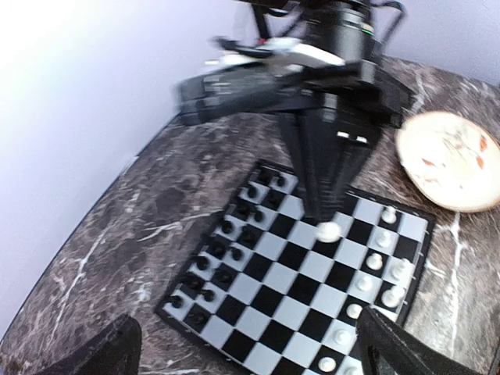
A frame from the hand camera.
* **the white pawn @ [373, 261] fingertip range:** 24 centimeters
* **left or right the board @ [262, 293]:** right
* **axial distance tip to the board @ [262, 293]:** 16 centimeters
